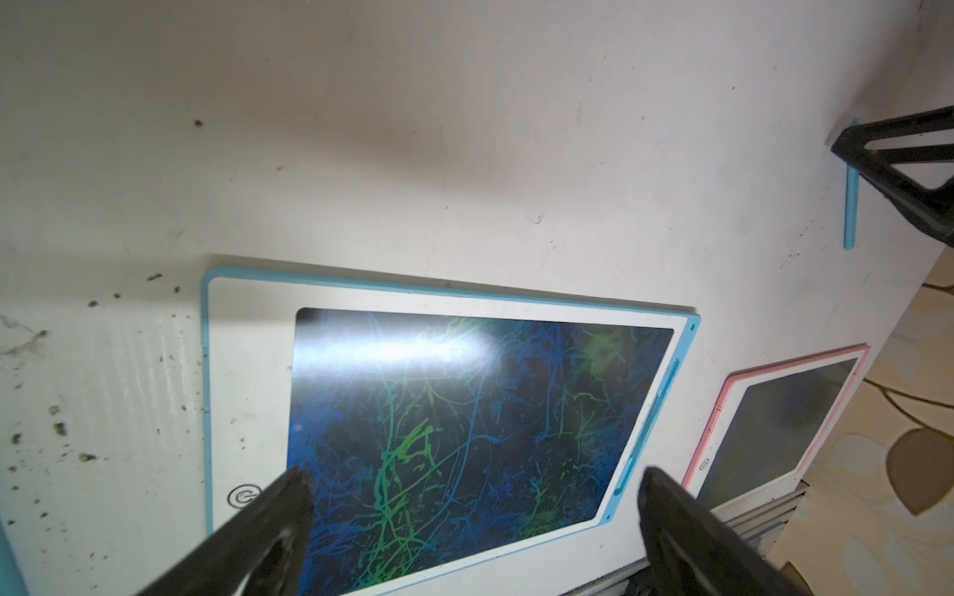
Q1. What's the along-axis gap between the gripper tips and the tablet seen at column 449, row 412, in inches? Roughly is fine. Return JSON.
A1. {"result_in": 3}

